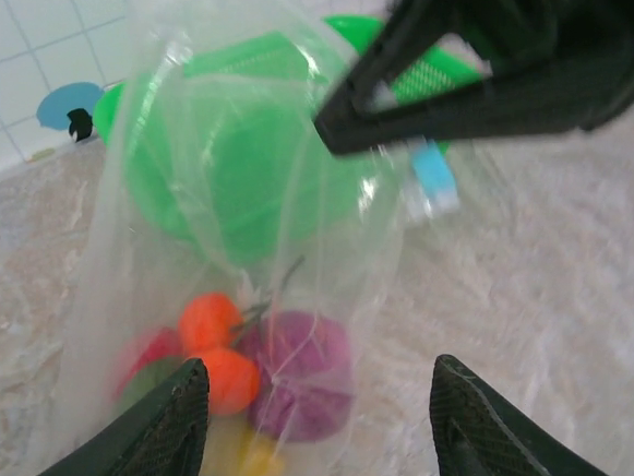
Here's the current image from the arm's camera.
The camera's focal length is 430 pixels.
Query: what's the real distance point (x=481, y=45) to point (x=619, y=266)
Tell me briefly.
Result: Estimated: 376 mm.
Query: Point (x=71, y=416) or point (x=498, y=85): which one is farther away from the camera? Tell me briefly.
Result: Point (x=71, y=416) is further.
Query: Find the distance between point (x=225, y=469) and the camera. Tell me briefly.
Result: It's about 298 mm away.
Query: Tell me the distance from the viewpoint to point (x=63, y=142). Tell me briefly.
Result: Roughly 575 mm.
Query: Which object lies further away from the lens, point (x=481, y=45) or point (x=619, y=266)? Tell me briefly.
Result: Point (x=619, y=266) is further.
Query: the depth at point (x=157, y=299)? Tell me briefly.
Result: It's about 395 mm away.
